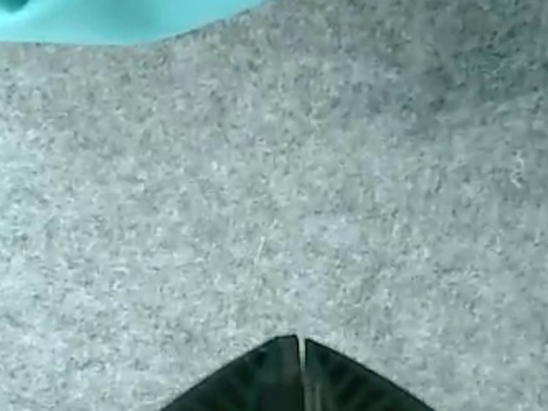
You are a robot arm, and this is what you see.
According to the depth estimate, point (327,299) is 20.0 centimeters from the camera.
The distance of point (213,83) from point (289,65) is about 1.9 centimeters.
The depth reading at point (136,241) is 20.0 centimeters.
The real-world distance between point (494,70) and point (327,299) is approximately 7.3 centimeters.
